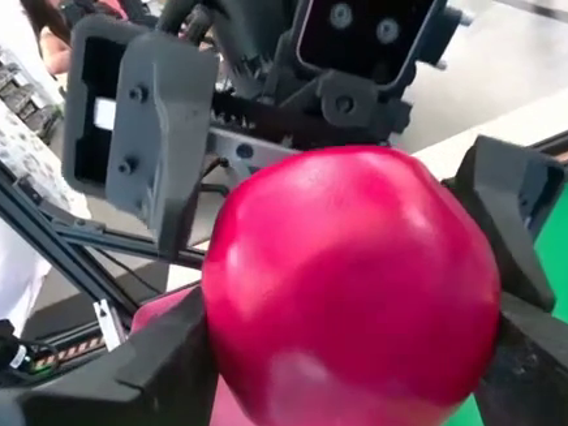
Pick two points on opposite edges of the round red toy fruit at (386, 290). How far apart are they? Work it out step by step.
Real size: about 5.7 cm
Edges: (211, 339), (493, 261)
Size in the image = sqrt((493 - 211)^2 + (339 - 261)^2) = 293 px
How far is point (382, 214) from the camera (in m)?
0.07
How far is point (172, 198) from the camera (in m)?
0.11
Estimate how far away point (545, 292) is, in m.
0.10
